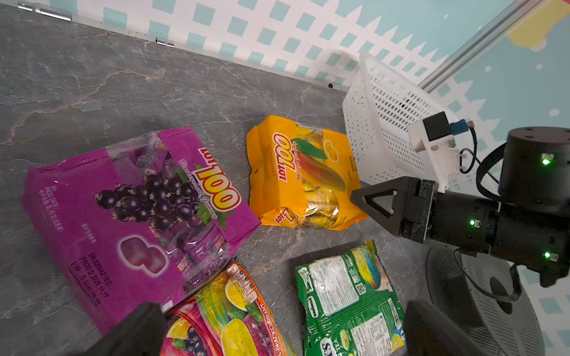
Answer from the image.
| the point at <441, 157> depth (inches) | 12.7 |
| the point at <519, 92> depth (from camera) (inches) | 24.9 |
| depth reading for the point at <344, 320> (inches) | 12.7 |
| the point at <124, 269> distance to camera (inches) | 7.7 |
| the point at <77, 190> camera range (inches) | 7.8 |
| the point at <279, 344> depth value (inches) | 10.7 |
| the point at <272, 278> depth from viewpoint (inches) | 12.8 |
